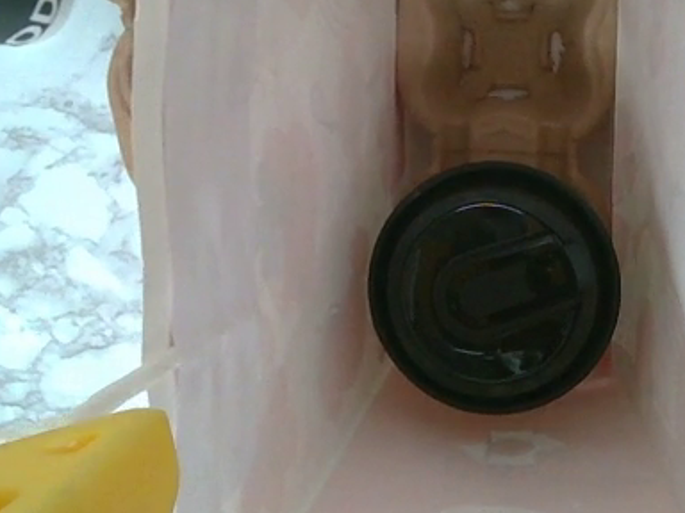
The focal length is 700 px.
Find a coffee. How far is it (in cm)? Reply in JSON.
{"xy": [495, 284], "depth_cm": 23.4}
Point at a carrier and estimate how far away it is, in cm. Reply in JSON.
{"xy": [503, 38], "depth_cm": 37.0}
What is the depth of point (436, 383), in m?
0.24
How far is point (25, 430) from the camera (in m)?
0.43
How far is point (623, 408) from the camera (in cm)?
27.1
